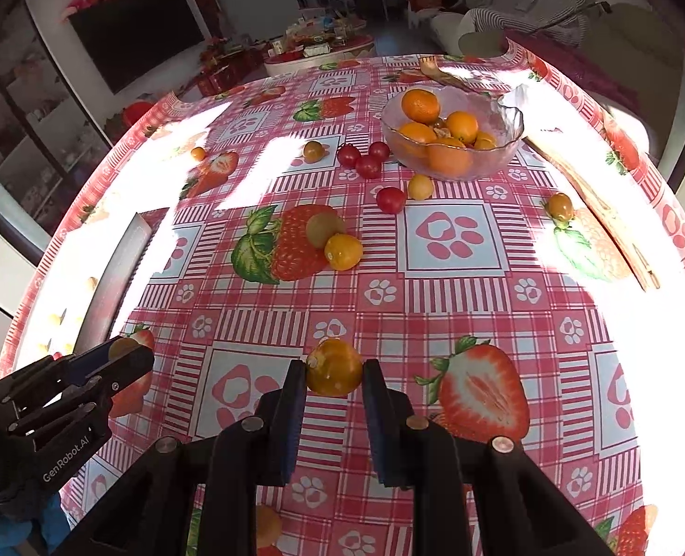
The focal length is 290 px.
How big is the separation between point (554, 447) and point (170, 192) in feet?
1.475

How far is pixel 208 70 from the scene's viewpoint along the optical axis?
2405mm

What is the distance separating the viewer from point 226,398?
157 mm

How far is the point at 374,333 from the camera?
0.163 metres

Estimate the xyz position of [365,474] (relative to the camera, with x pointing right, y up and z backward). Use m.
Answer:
(0.012, -0.099, -0.121)

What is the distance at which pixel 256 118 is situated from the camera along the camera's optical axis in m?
0.374

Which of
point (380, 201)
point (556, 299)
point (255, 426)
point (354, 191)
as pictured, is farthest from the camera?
point (354, 191)

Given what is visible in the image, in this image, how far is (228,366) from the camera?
169 mm

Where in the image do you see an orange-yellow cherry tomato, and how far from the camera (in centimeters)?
(334,369), 10.4 centimeters

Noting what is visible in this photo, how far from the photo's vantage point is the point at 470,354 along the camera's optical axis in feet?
0.475

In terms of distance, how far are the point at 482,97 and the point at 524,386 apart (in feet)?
0.833

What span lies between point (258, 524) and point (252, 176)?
0.298 metres

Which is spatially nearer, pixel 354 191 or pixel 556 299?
pixel 556 299

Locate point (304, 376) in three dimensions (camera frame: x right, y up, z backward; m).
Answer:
(-0.014, -0.037, -0.102)

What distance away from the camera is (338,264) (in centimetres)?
17.9

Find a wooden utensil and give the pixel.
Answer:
[596,198]

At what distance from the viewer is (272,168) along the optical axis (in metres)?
0.281

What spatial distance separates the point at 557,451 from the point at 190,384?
23.3 centimetres
